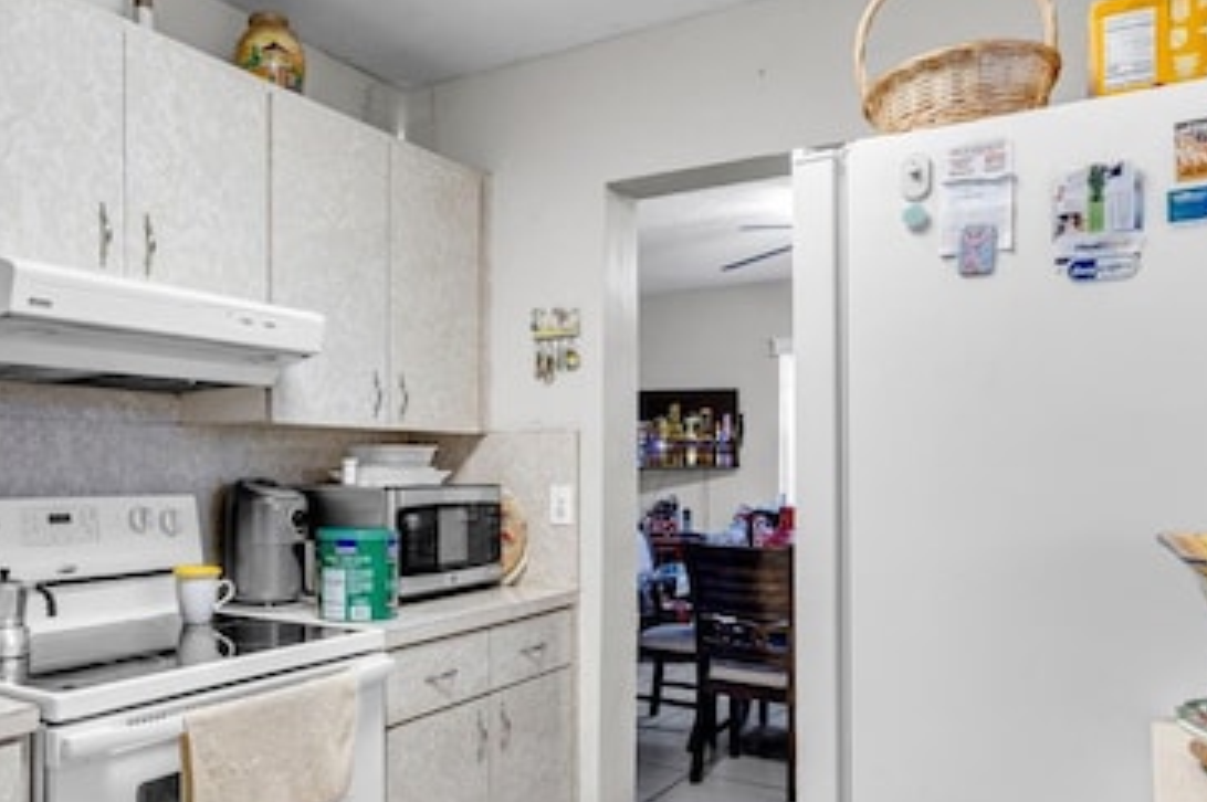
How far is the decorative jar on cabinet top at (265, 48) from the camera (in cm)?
242.2
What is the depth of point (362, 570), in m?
2.217
